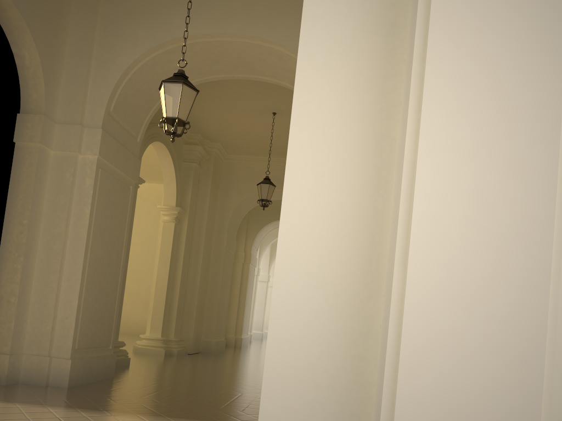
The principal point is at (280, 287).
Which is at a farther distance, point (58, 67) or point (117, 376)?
point (117, 376)

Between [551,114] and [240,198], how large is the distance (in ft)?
47.2

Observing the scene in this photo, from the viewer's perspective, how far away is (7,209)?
7130 mm

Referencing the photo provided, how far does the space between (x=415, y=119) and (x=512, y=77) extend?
410 millimetres

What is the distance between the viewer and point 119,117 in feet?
26.1

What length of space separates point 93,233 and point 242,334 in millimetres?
13296

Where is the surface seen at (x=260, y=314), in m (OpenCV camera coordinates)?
(-1.22, 1.66, 29.22)

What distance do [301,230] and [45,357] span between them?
6.10 metres

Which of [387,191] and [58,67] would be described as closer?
[387,191]

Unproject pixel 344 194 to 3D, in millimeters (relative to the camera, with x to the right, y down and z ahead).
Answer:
(318, -466, 2410)

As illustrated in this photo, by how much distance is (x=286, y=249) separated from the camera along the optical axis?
2422mm

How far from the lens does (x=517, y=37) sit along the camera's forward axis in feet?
6.48

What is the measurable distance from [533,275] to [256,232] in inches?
739

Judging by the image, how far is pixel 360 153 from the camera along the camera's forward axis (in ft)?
7.93

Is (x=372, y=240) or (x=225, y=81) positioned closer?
(x=372, y=240)

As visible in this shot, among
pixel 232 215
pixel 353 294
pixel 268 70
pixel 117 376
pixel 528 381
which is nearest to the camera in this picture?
pixel 528 381

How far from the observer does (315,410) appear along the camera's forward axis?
2342 mm

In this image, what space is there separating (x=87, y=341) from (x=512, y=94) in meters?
7.22

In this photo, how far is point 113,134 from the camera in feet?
25.8

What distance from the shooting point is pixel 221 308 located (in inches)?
638

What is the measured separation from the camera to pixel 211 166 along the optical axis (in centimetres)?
1511

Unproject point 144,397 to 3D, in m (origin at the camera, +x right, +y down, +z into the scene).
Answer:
(-2.01, 1.63, 7.06)

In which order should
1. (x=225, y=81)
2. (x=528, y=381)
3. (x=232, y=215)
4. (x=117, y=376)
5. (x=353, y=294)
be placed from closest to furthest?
(x=528, y=381)
(x=353, y=294)
(x=117, y=376)
(x=225, y=81)
(x=232, y=215)
